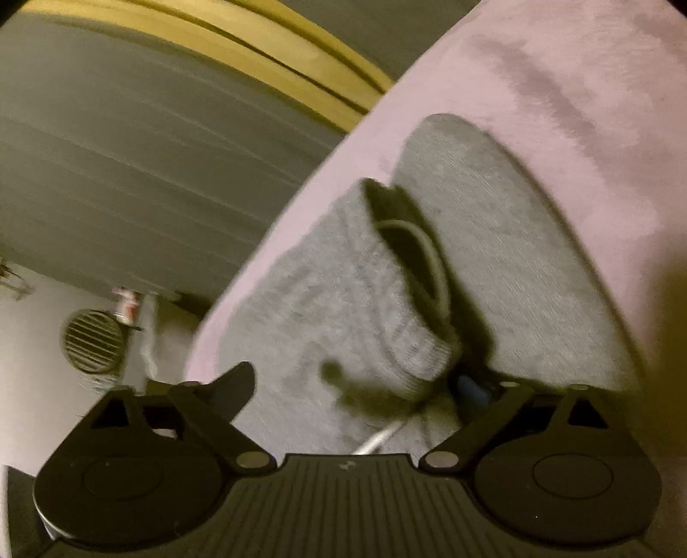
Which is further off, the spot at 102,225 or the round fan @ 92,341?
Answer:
Looks like the round fan @ 92,341.
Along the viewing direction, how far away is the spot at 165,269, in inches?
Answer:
About 61.0 in.
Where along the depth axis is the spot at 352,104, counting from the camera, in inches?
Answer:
That's 37.4 in.
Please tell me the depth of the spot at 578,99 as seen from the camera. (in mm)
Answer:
About 134 mm from the camera.
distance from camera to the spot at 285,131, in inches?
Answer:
40.3 in.
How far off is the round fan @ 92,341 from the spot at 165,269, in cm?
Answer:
About 87.2 cm.
